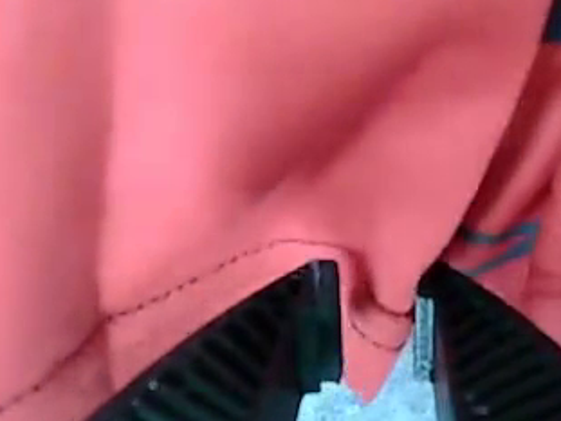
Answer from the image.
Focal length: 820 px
The camera is separated from point (507, 409) by 9.5 cm.
Of point (356, 252) and point (464, 355), the more distant from the viewpoint is point (356, 252).
Along the camera's viewing axis, point (446, 335) is 11.0 cm out.
In this image, the depth of point (215, 416) is roughly 9.9 cm.
Straight-line distance, point (334, 322) to point (464, 355): 2.4 cm.
From the lens, point (496, 369) is about 10.1 cm away.
The z-distance from the camera to point (334, 322) is 12.3 cm.
The straight-line distance between point (446, 335) and point (496, 369) is 1.0 cm.
